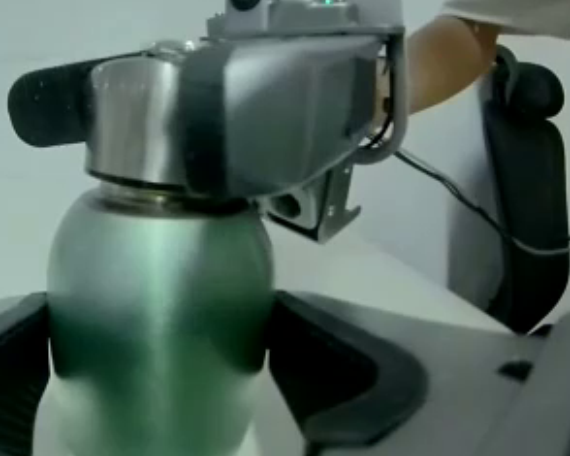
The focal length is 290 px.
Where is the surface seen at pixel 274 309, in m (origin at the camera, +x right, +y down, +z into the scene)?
(-0.003, 0.030, 0.114)

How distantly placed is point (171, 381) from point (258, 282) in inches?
1.67

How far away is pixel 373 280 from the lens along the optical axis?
1.027 feet

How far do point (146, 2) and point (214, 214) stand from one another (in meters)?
0.644

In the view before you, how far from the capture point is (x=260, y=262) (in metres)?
0.104

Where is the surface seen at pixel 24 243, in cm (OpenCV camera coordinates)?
(-25.0, 3.1, 21.9)

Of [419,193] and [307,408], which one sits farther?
[419,193]

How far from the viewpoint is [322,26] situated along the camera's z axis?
4.45 inches

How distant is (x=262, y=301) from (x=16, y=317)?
0.268ft

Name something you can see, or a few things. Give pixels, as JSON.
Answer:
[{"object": "black office chair", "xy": [520, 177]}]

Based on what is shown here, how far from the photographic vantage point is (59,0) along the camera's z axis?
38.0cm

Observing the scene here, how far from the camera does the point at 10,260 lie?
0.599ft

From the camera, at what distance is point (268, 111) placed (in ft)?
0.203

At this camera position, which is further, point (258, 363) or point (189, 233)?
point (258, 363)

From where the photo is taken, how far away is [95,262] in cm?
7.5

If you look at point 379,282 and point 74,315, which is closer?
point 74,315

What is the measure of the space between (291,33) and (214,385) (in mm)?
146

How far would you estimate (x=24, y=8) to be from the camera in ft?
1.156
